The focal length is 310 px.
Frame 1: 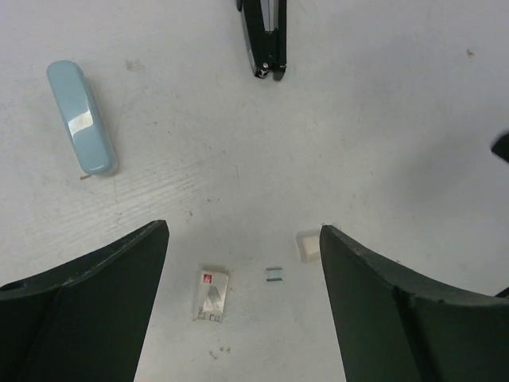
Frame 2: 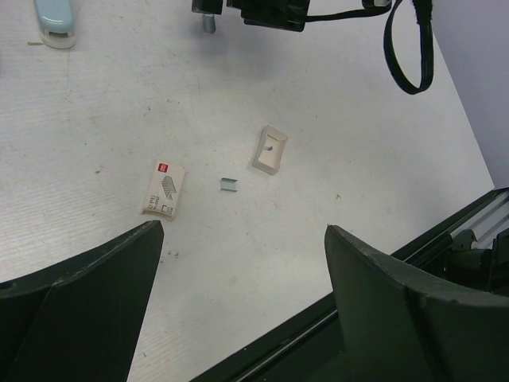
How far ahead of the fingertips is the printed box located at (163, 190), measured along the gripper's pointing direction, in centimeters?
11.0 centimetres
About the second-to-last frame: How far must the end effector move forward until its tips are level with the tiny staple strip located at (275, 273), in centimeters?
7.4 centimetres
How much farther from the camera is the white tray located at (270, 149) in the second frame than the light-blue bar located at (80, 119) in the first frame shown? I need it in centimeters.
10.4 centimetres
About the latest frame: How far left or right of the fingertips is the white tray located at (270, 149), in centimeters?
right 2.4 centimetres
